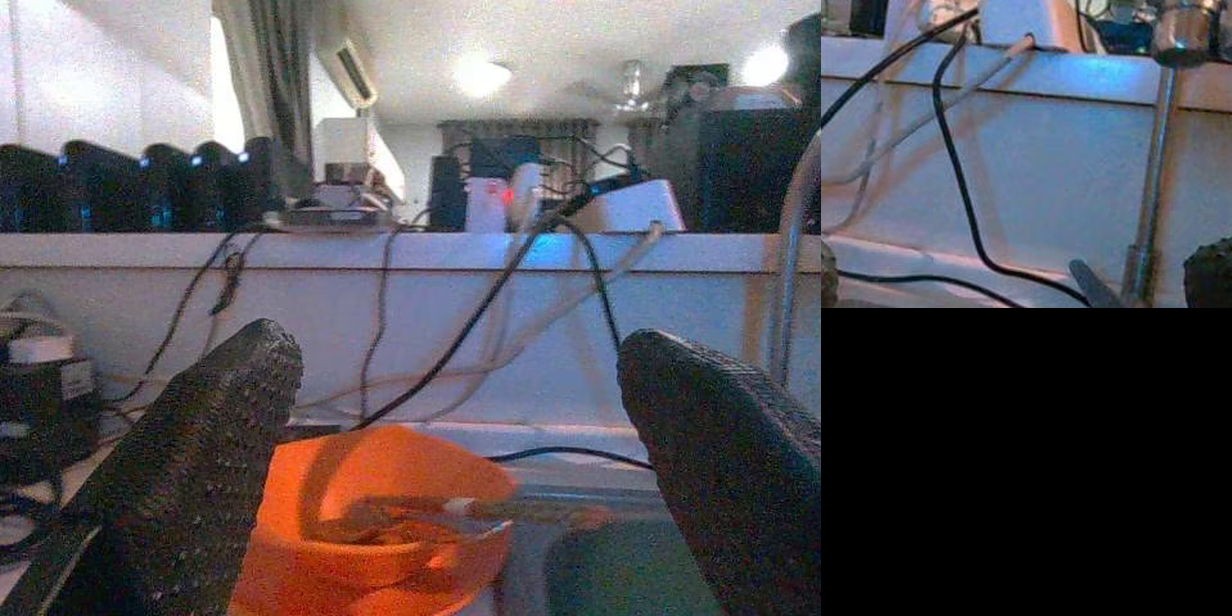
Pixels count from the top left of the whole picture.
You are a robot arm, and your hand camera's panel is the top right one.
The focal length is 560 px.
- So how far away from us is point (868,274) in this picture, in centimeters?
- 54.3 cm
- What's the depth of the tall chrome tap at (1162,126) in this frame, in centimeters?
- 42.1 cm
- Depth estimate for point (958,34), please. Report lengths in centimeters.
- 51.6 cm
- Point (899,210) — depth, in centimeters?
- 53.6 cm
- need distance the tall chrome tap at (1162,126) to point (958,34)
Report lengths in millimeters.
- 209 mm
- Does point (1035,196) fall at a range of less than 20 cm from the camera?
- no
